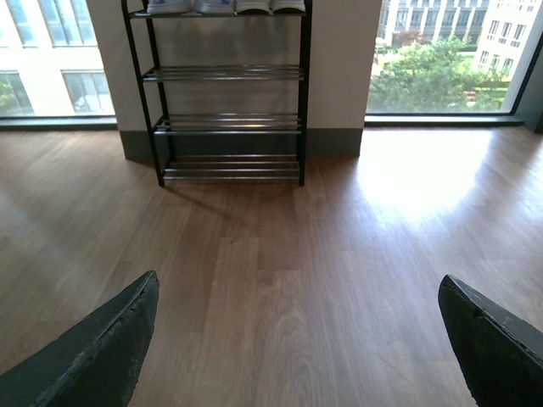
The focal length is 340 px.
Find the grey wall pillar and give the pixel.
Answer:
[339,69]

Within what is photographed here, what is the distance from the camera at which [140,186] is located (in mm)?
1243

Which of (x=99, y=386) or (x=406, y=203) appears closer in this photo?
(x=99, y=386)

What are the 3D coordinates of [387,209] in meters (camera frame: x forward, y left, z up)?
(1.111, -0.380, -0.008)

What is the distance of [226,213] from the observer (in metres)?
1.095

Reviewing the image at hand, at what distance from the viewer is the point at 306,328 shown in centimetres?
71.6

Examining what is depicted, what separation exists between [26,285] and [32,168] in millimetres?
750

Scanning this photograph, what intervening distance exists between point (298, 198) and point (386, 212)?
0.973 ft

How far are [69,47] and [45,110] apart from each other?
0.354 meters

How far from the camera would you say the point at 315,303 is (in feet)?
2.523

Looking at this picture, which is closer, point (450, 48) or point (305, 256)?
point (305, 256)

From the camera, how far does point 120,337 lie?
0.077 metres

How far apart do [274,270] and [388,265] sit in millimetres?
293

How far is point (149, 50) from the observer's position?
3.821 ft

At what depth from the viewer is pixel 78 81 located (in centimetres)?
158.1

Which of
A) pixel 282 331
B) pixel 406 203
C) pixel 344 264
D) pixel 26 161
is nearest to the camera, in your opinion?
pixel 282 331

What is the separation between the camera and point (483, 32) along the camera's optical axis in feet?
5.104

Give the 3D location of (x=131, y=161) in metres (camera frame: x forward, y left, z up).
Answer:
(1.440, 0.602, 0.197)
